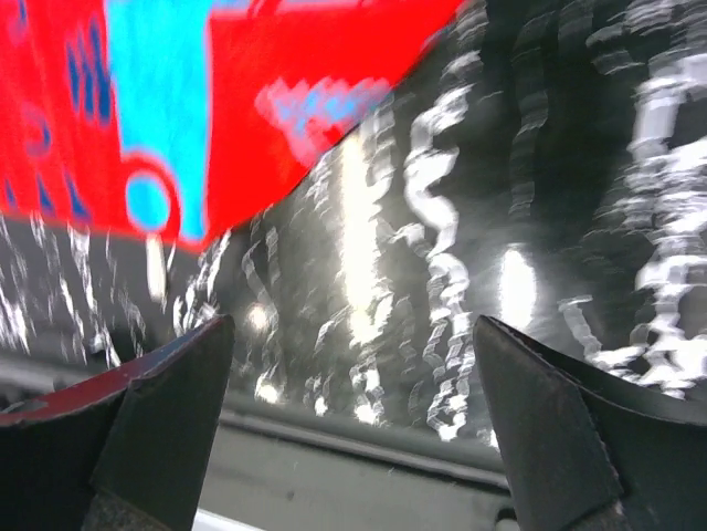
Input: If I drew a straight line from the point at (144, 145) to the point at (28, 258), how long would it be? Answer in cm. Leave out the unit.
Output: 21.0
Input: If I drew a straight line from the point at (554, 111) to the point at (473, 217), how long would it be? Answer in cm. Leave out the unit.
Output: 7.3
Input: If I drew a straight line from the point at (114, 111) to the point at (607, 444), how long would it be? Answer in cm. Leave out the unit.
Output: 38.1
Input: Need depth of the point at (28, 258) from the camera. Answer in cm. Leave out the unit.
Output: 43.0
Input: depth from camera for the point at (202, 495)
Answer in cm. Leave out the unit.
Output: 44.9
